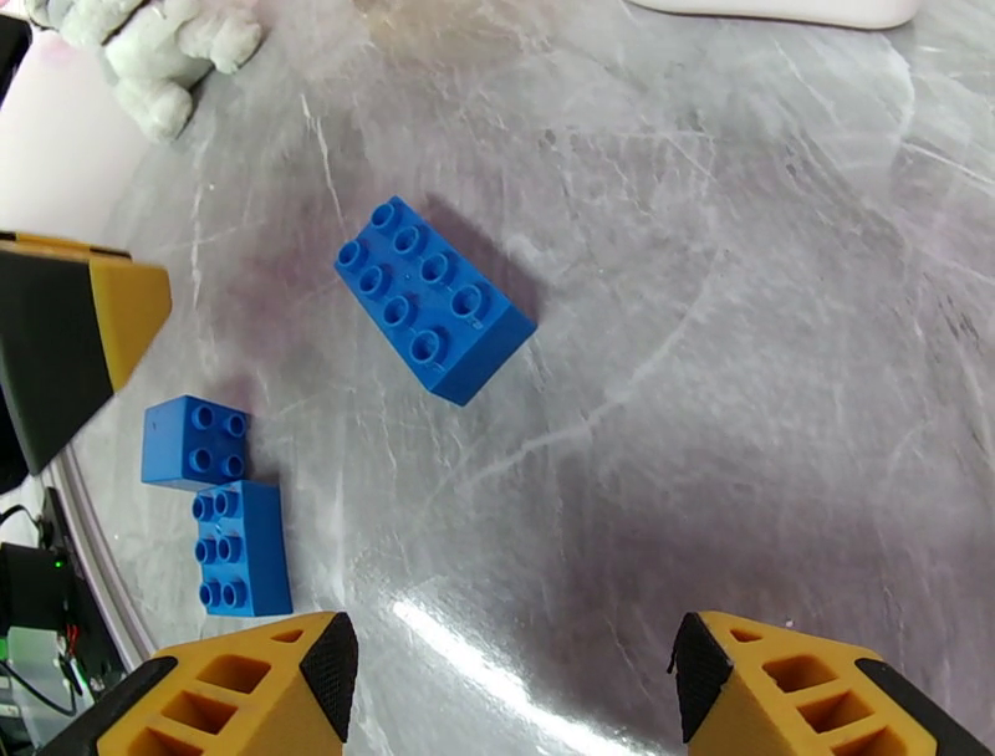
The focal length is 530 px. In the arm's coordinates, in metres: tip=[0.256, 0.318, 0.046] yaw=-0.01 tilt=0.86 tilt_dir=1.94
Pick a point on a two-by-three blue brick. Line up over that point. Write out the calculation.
Two-by-three blue brick: pixel (240, 546)
Going straight down, the gripper lands at: (580, 613)
Offset right in the image: about -0.111 m
Offset up in the image: about 0.013 m
Image right, in the arm's axes = (cos(yaw), sin(yaw)) = (cos(-0.01), sin(-0.01)) = (1.000, -0.010)
Image up, in the arm's axes = (-sin(yaw), cos(yaw)) = (0.010, 1.000)
Move = offset right * image right + offset up * image up = -0.111 * (1.000, -0.010) + 0.013 * (0.010, 1.000) = (-0.111, 0.014) m
Goal = tip + move = (0.256, 0.318) + (-0.111, 0.014) = (0.145, 0.332) m
Length of the move = sqrt((-0.111)^2 + 0.014^2) = 0.112 m
Lined up before moving (within 0.02 m)? 0.112 >= 0.02, so no
